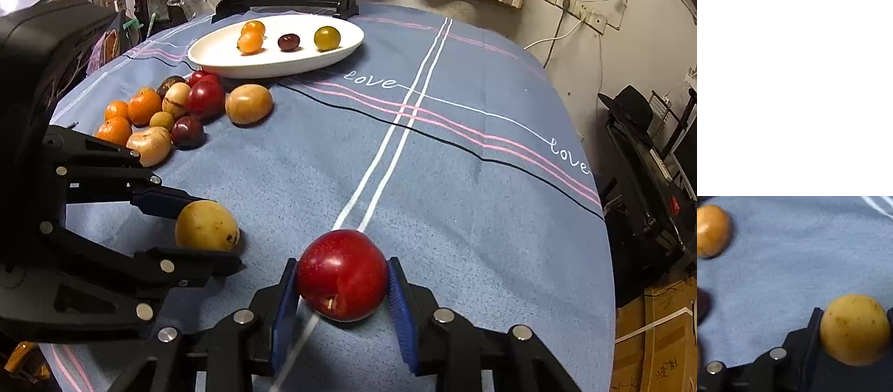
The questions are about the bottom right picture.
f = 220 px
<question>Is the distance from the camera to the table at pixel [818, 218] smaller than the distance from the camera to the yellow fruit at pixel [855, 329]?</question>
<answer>No</answer>
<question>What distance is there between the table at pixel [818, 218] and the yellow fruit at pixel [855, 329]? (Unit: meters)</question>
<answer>0.100</answer>
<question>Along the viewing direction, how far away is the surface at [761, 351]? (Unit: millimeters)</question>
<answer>132</answer>
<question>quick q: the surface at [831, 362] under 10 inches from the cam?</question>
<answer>Yes</answer>
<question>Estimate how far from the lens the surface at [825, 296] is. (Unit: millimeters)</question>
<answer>136</answer>
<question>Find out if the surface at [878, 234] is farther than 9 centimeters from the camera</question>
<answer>Yes</answer>
